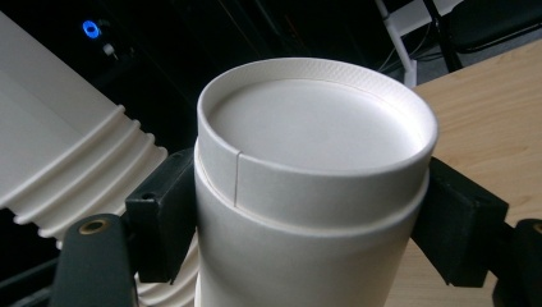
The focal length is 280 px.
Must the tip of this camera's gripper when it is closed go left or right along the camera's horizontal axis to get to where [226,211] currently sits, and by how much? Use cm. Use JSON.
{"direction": "left", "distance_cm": 1.9}

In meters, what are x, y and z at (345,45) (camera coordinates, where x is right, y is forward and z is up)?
(0.450, 1.656, 0.644)

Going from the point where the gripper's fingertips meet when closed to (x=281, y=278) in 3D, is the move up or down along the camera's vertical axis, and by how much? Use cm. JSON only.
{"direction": "down", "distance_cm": 2.4}

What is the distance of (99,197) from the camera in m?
0.149

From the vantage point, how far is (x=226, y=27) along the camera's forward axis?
136.4 centimetres

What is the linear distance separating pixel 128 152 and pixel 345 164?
13.8 centimetres

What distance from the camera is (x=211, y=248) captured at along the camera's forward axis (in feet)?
0.246

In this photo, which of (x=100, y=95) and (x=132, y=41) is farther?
(x=132, y=41)

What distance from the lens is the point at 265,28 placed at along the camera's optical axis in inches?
79.84

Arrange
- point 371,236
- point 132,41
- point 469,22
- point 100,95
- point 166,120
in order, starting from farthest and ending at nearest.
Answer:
point 166,120, point 132,41, point 469,22, point 100,95, point 371,236

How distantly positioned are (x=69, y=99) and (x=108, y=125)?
0.073 feet

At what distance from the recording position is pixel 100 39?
1.333 m

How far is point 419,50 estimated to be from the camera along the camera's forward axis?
72.48 inches

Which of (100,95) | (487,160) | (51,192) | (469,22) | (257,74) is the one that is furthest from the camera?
(469,22)

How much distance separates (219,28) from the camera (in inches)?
53.82

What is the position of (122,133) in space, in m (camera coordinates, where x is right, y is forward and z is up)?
(-0.087, 0.163, 0.011)

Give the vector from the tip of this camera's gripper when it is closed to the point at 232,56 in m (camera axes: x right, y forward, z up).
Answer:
(-0.209, 1.328, 0.506)

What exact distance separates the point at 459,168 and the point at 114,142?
0.302 metres

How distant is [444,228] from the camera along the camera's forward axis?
75mm

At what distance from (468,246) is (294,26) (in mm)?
2153

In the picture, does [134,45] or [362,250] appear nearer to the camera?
[362,250]

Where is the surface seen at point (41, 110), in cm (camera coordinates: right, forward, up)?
(-11.3, 13.7, 2.1)

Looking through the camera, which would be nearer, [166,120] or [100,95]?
[100,95]

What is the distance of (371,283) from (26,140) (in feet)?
0.532

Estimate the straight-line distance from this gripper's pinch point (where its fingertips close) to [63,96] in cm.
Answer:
12.8

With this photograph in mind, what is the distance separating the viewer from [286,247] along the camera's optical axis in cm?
6.2

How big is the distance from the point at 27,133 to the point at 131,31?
4.671ft
